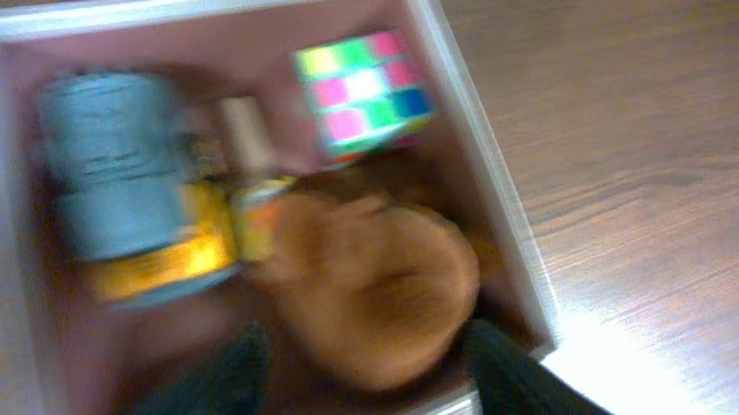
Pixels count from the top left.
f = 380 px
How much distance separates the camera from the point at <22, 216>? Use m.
Looks like 0.140 metres.
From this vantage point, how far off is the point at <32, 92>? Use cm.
About 16.0 centimetres.
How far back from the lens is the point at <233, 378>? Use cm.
I'd estimate 7.2 centimetres.
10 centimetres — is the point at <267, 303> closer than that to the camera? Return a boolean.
false
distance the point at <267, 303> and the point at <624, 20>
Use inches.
That's roughly 15.6 inches.
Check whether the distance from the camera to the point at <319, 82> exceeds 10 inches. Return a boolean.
false
